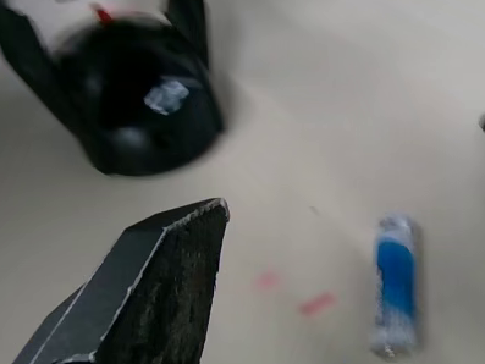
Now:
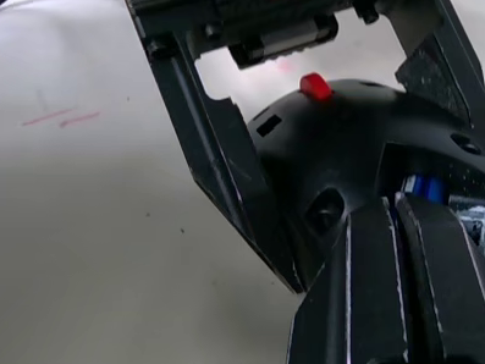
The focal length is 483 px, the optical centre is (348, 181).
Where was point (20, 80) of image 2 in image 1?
out of view
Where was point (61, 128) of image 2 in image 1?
out of view
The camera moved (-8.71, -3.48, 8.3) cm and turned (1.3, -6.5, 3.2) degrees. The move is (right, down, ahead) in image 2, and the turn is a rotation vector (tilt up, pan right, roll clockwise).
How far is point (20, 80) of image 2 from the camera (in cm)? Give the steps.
In image 1: out of view, so can't triangulate
Depth by eye ~ 22.4 cm
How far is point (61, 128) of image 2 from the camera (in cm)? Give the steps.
In image 1: out of view, so can't triangulate
Depth by eye ~ 19.2 cm
